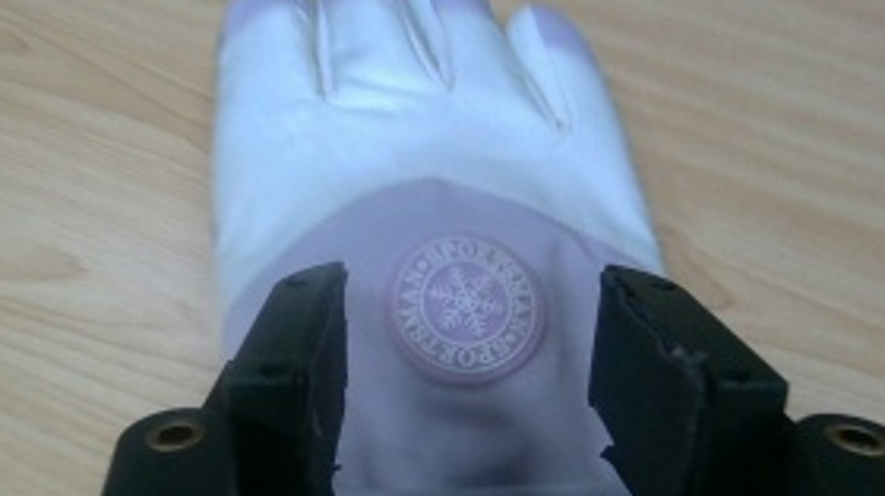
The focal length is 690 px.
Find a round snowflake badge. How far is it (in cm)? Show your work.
Location: (466, 304)
Edges: (393, 309), (538, 309)
Apparent size = 538 - 393 = 145 px
Physical size: about 2.8 cm
Depth = focal length * physical size / apparent size = 690 * 2.8 / 145 = 13.3 cm
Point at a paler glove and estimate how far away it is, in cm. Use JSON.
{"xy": [431, 229], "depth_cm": 13.7}
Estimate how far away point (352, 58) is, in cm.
17.2
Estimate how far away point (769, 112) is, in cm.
22.0
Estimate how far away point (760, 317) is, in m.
0.18
